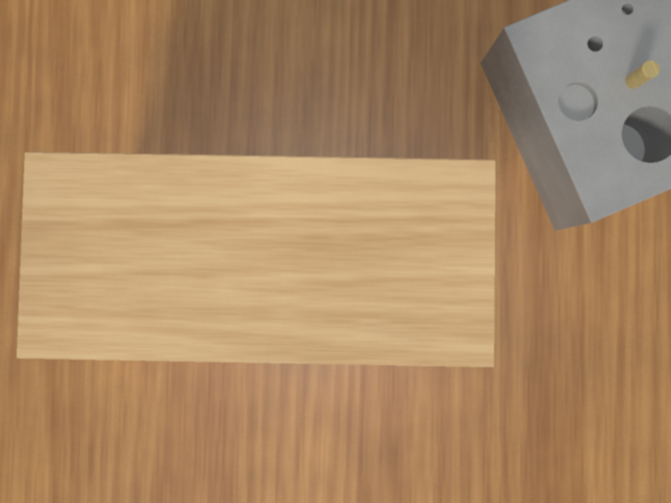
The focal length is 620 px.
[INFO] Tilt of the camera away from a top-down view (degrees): 2
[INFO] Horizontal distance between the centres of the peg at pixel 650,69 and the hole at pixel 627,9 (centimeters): 3
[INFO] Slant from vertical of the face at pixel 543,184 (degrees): 0
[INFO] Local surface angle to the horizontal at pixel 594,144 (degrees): 0
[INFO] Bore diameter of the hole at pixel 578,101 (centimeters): 2
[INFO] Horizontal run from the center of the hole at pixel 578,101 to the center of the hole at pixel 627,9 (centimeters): 5
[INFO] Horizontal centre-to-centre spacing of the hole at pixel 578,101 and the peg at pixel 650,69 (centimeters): 3
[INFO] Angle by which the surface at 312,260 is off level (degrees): 0
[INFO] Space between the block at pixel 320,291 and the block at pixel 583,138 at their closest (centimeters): 5
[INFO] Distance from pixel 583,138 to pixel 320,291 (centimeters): 15
